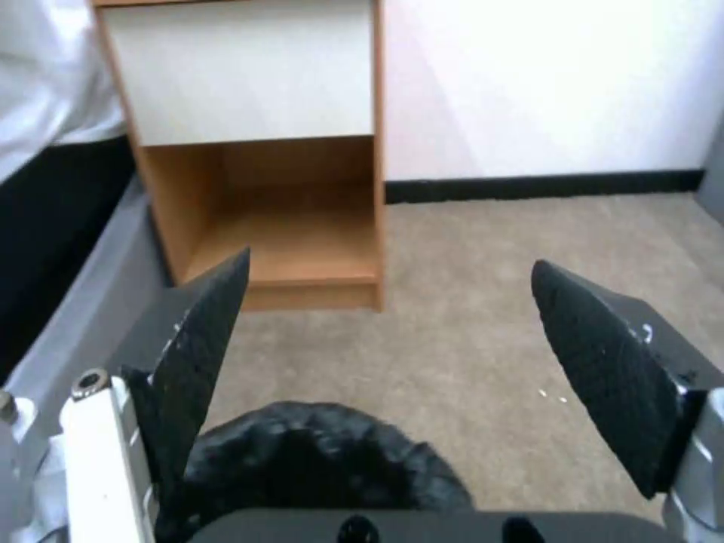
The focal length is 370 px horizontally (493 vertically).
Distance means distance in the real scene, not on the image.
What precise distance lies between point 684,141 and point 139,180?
1244 mm

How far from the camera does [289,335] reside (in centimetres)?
69.2

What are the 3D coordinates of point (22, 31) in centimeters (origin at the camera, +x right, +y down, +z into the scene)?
(-33.4, -17.6, 35.5)

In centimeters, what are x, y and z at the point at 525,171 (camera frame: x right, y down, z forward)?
(42.0, -19.3, 95.0)

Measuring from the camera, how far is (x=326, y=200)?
2.854 feet

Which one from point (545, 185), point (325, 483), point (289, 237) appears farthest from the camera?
point (545, 185)

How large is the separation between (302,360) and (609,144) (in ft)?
2.78

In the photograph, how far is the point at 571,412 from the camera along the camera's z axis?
0.57 m

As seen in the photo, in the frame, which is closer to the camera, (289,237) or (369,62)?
(369,62)

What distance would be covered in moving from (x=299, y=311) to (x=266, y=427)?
477mm

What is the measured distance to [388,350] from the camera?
66.6cm

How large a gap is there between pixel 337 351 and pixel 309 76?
0.35m

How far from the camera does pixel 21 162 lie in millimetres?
396

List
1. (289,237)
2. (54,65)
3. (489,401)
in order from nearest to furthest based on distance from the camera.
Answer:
1. (54,65)
2. (489,401)
3. (289,237)

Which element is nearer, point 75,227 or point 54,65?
point 54,65

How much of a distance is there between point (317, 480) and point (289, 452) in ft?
0.08

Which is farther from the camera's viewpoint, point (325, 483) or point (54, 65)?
point (54, 65)

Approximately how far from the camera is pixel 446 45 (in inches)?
31.62

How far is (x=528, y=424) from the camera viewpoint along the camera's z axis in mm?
562

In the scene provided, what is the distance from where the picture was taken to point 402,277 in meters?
0.80

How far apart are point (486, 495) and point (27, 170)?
0.67m

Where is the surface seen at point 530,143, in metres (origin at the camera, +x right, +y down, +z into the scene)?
(0.417, -0.238, 0.913)

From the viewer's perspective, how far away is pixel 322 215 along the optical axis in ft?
2.72
